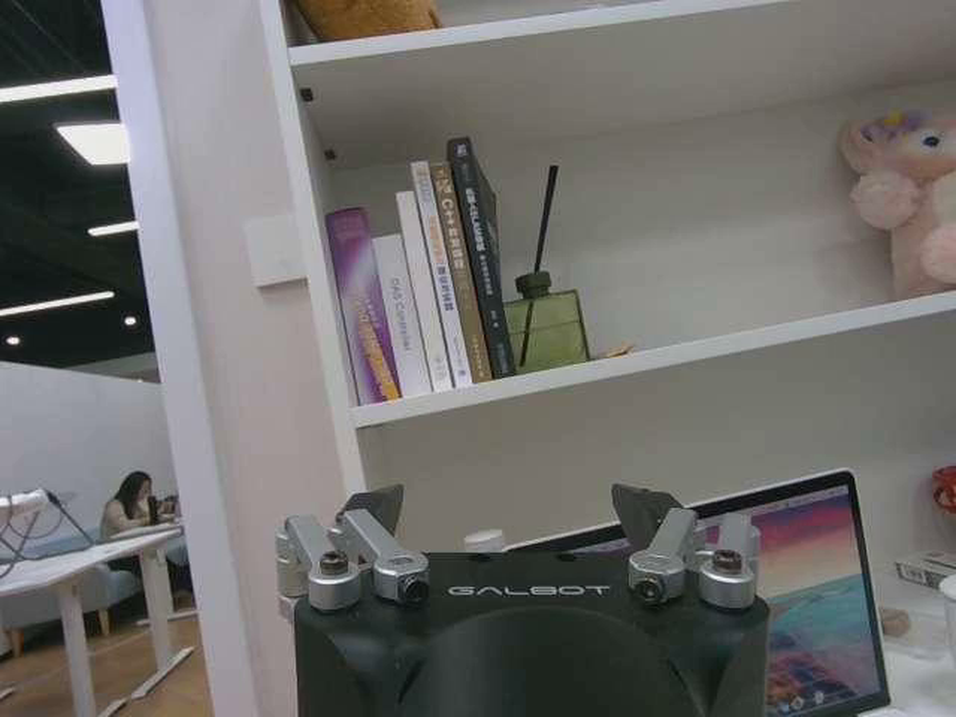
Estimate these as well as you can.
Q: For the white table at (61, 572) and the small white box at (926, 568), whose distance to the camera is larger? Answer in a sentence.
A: Of the white table at (61, 572) and the small white box at (926, 568), the more distant from the viewpoint is the white table.
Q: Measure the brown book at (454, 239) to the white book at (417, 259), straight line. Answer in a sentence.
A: The white book at (417, 259) lies at a distance from the brown book at (454, 239) of about 1.7 in.
